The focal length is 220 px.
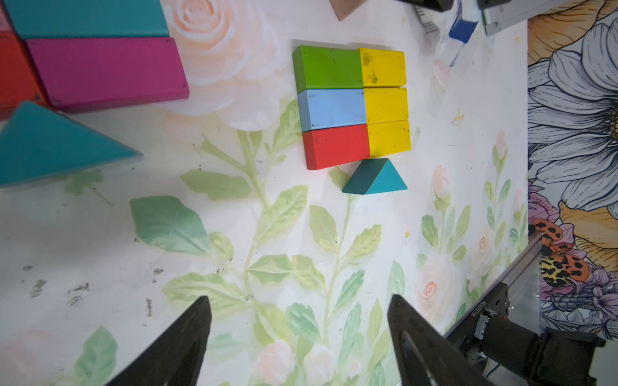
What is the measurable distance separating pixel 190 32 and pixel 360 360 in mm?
316

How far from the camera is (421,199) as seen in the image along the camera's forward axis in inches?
10.60

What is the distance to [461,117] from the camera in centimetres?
30.3

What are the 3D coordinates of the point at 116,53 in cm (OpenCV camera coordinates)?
(-9.6, -6.5, 11.2)

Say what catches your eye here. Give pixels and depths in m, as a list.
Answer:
- red block (335, 145): 0.184 m
- light blue block (332, 109): 0.180 m
- magenta block (106, 70): 0.111 m
- teal block (87, 16): 0.106 m
- larger teal triangle (50, 144): 0.092 m
- small teal triangle (380, 179): 0.191 m

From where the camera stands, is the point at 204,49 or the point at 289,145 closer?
the point at 204,49

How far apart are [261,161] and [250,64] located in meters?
0.07

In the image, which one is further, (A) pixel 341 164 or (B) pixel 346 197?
(B) pixel 346 197

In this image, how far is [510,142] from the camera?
387 millimetres

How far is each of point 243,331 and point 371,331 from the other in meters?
0.15

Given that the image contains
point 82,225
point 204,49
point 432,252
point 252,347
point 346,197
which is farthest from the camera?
point 432,252

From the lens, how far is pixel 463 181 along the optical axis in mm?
316

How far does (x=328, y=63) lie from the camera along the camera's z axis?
0.18m

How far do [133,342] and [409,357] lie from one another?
0.517 feet

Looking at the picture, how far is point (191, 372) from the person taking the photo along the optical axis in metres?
0.08

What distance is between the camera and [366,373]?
0.24m

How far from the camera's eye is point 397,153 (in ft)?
0.80

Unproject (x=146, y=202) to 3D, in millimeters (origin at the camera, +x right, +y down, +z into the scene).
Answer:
(-96, 9, 134)
